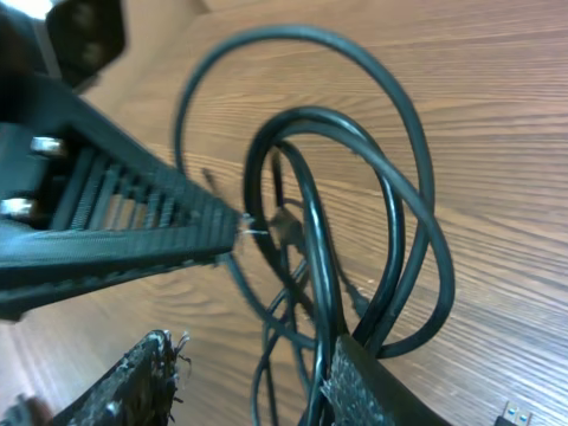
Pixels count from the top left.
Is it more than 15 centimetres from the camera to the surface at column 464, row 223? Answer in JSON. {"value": true}
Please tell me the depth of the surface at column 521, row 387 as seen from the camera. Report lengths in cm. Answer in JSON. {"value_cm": 23.9}
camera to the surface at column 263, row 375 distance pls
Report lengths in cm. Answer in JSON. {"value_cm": 31.8}
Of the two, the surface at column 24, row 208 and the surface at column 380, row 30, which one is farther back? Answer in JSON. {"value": "surface at column 380, row 30"}
